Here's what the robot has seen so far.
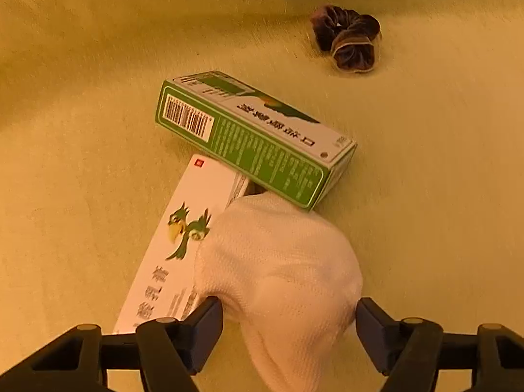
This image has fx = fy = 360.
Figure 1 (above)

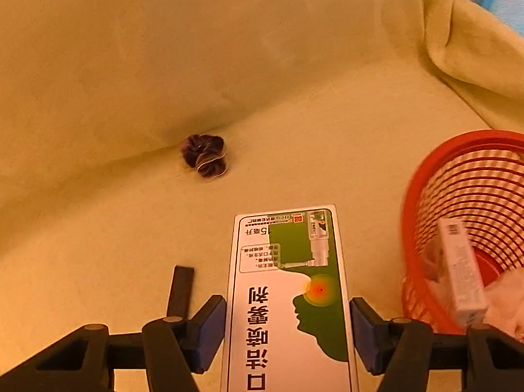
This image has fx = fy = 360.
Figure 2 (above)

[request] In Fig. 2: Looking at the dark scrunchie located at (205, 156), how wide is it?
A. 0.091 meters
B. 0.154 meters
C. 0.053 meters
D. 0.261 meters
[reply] C. 0.053 meters
